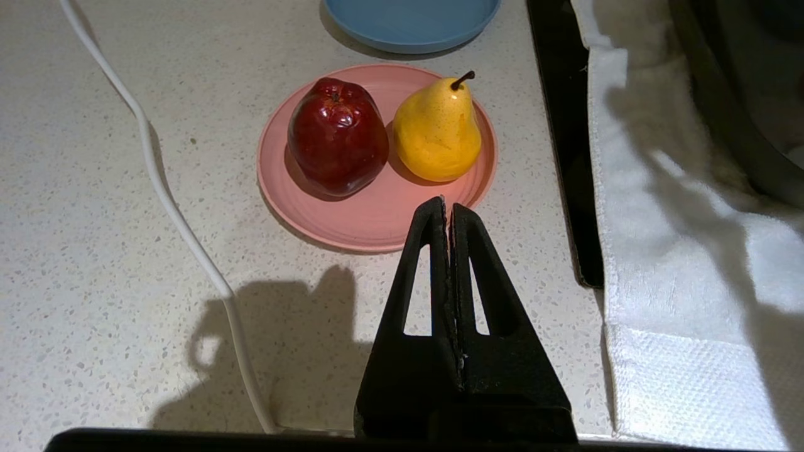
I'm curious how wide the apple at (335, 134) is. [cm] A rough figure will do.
~7 cm
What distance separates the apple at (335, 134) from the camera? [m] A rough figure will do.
~0.27 m
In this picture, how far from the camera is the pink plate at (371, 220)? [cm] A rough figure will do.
~32 cm
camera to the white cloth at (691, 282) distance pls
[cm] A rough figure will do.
~29 cm
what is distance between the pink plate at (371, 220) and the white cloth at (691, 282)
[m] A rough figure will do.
~0.24 m
